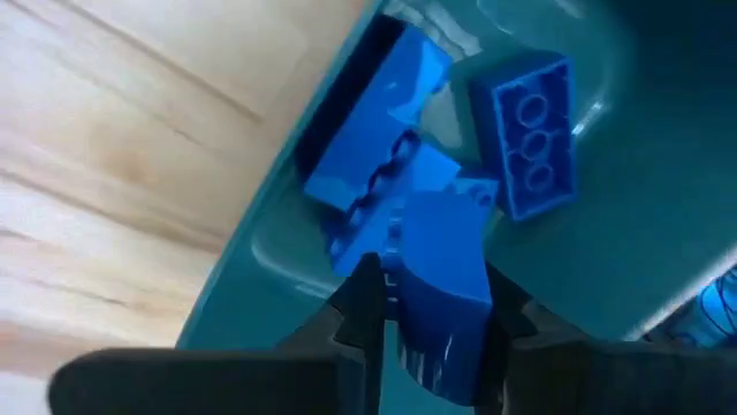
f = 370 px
**Relative to the glossy blue block at <443, 271>, how far back does the smooth teal bin at <599, 232> sit?
A: 6.0 inches B: 2.9 inches C: 12.3 inches**
B

**Relative to the spot at <496, 278>, how far back does the spot at <521, 60> sit?
A: 2.8 inches B: 1.4 inches**
A

**How far is the spot at <485, 200> from me, looking through this camera?
A: 6.7 inches B: 3.1 inches C: 14.2 inches D: 30.3 inches**
A

**Find the real distance, not the image one, between the spot at <196, 246> and the glossy blue block at <443, 271>.
A: 3.6 inches B: 2.5 inches C: 5.3 inches**
C

**Find the depth of the spot at <206, 136>.
A: 3.9 inches B: 5.9 inches**
B

**How far does the camera sit from the spot at <324, 219>?
A: 12.0 inches B: 6.9 inches C: 3.9 inches D: 2.2 inches**
B

**Say the depth of the spot at <667, 61>.
A: 5.7 inches B: 3.3 inches C: 2.0 inches**
A

**Estimate the distance that separates the spot at <521, 60> and the smooth teal bin at <599, 232>.
A: 2.2 inches B: 1.5 inches C: 1.1 inches D: 3.2 inches**
D

